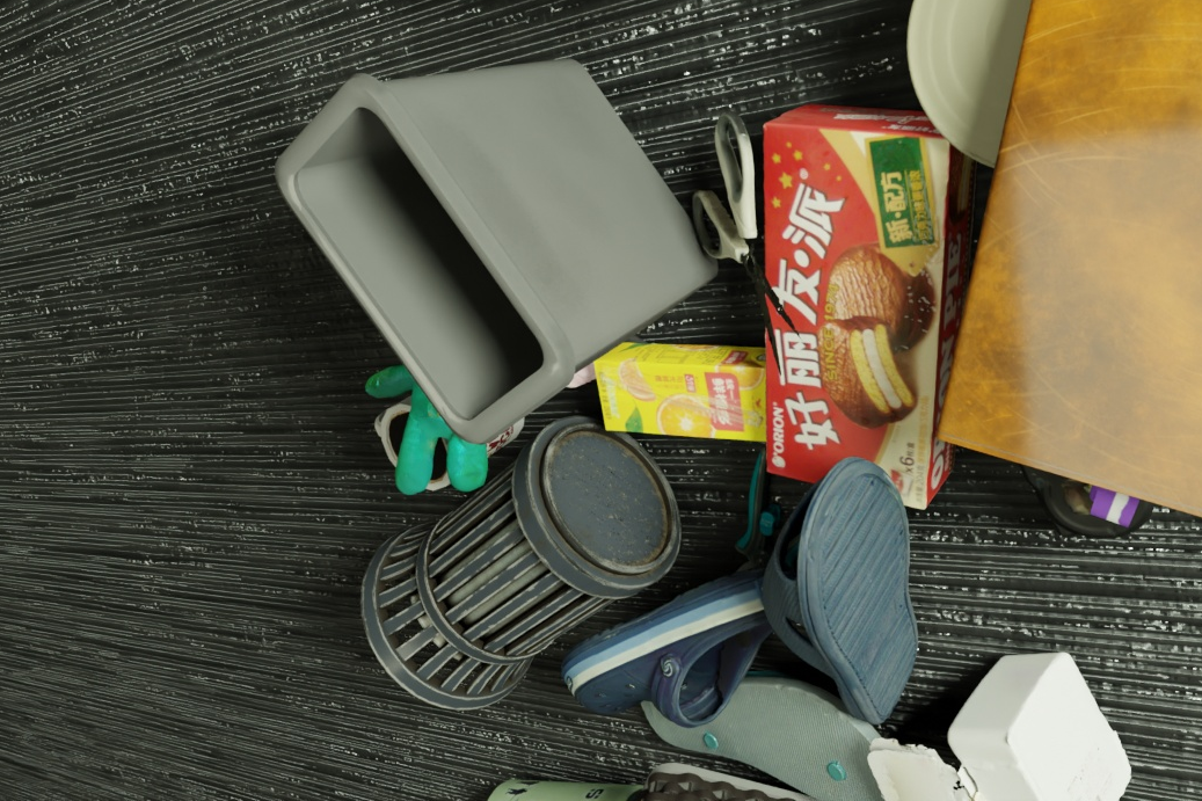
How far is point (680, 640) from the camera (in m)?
0.761
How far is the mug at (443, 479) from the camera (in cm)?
87.0
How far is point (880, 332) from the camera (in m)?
0.624
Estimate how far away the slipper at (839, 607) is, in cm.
69.6
